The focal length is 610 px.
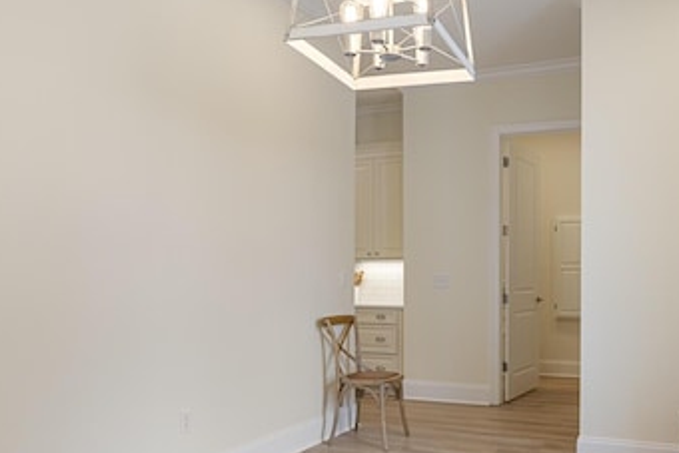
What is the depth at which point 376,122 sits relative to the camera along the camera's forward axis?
22.0 ft

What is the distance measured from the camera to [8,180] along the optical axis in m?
2.58

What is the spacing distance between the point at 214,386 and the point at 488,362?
2902 mm

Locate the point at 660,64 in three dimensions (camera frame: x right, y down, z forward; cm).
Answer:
(189, -95, 347)

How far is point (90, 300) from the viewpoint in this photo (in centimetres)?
284

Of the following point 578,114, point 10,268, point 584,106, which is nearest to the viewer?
point 10,268

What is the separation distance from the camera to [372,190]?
258 inches

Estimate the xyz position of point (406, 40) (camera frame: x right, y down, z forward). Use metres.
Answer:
(0.28, -0.74, 2.53)

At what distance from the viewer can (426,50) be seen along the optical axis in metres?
2.13

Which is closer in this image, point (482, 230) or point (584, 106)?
point (584, 106)

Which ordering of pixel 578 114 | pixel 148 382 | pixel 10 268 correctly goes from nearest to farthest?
pixel 10 268 < pixel 148 382 < pixel 578 114

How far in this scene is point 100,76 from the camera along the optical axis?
2.98 metres

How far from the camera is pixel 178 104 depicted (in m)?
3.36

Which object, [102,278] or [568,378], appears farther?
[568,378]

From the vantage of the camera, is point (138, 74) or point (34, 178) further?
point (138, 74)

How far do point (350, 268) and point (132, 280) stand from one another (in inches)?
82.4

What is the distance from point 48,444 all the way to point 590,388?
9.37 feet

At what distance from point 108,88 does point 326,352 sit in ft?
7.50

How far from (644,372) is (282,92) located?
113 inches

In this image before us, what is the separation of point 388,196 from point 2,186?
168 inches

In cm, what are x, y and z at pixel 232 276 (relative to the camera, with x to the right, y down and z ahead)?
(-59, 30, 364)

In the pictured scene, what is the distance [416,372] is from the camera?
583cm

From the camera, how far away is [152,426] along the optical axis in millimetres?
3085
